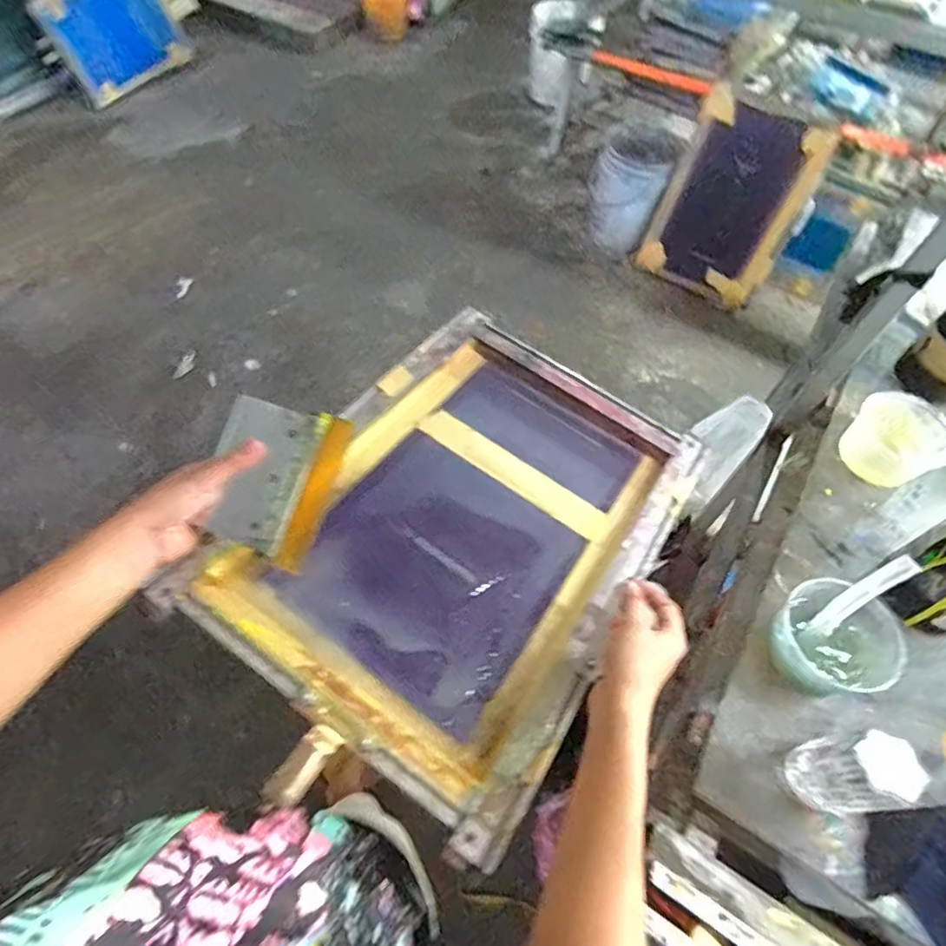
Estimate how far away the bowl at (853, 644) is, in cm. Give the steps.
Edges: (769, 635), (905, 635)
True size: about 14.7 cm
Size in pixels = 905 - 769 = 136 px
Focal length: about 580 px
Distance = focal length * true size / size in pixels = 580 * 14.7 / 136 = 62.7 cm
